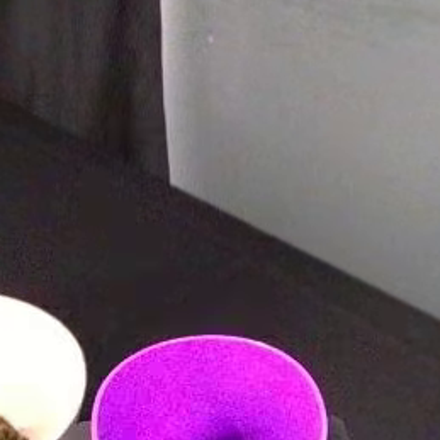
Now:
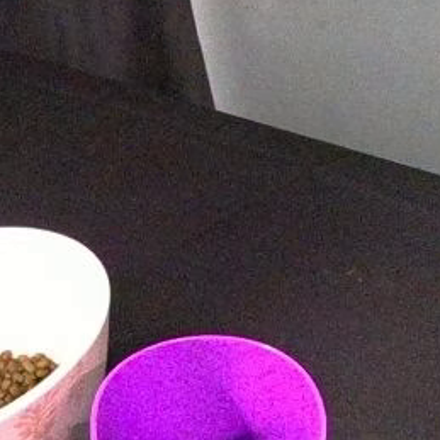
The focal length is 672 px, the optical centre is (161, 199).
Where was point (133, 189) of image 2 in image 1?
[93, 256]
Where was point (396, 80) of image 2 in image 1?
[341, 179]
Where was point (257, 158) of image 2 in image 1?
[212, 243]
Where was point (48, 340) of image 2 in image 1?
[9, 404]
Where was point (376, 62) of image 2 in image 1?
[325, 158]
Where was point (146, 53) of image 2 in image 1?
[112, 111]
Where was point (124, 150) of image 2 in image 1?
[88, 214]
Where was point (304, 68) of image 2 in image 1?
[259, 151]
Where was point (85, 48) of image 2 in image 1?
[53, 96]
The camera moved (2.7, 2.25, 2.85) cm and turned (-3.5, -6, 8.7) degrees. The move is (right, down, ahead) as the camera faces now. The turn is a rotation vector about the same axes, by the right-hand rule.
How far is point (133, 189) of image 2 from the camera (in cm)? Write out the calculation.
Match in image 1: (93, 256)
Lens distortion: small
Corrected for the turn = (93, 256) rotated by (3.5, 6, -8.7) degrees = (170, 219)
Shift in x = 170 - 133 = 37 px
Pixels from centre = 170 - 161 = 9 px
Depth = (focal length * move right - pixels from centre * move ahead) / shift = (672 * 2.7 - 9 * 2.85) / 37 = (1814.4 - 25.65) / 37 = 1788.75 / 37 = 48.3 cm
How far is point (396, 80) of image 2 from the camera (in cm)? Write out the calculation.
Match in image 1: (341, 179)
Lens distortion: small
Corrected for the turn = (341, 179) rotated by (3.5, 6, -8.7) degrees = (411, 103)
Shift in y = 103 - 80 = 23 px
Pixels from centre = 103 - 199 = -96 px
Depth = (focal length * move down - pixels from centre * move ahead) / shift = (672 * 2.25 - (-96) * 2.85) / 23 = (1512 - (-273.6)) / 23 = 1785.6 / 23 = 77.6 cm
